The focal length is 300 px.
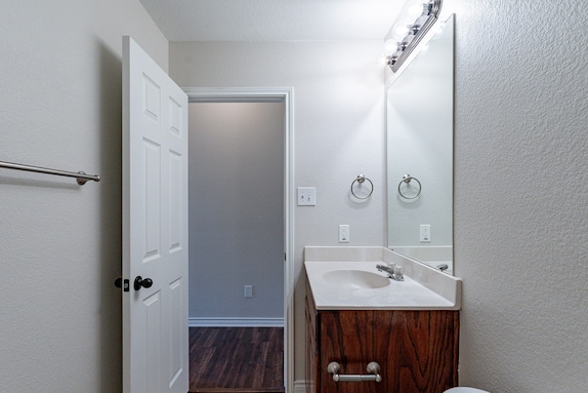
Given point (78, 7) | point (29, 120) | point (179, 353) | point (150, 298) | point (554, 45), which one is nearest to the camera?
point (554, 45)

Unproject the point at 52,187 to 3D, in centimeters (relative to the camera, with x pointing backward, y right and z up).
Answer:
(-102, -82, 3)

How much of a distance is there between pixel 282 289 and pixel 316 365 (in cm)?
191

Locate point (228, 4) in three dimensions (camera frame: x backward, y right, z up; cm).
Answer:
(-166, -35, 104)

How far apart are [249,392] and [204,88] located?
2.02 metres

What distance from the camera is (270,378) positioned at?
2115 millimetres

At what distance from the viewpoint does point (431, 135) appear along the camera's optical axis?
138 cm

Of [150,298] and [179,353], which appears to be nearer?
[150,298]

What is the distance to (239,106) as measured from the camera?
3025 millimetres

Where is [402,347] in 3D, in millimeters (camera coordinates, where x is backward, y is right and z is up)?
(-1109, 401, -560)

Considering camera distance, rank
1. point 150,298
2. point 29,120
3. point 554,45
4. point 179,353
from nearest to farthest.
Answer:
point 554,45 → point 29,120 → point 150,298 → point 179,353

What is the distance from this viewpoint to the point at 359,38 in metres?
1.99

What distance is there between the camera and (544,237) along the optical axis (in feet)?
2.50

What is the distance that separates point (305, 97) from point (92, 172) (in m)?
1.31

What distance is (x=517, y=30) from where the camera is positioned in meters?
0.86

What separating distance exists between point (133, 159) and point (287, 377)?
5.32 ft

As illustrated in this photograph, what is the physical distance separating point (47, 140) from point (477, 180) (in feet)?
4.79

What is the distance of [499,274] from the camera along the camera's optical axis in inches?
36.4

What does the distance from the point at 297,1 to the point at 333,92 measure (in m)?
0.57

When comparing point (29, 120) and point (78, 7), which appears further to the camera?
point (78, 7)

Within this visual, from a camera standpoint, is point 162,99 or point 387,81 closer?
point 162,99

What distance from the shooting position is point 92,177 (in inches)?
44.0

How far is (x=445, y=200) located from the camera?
126cm
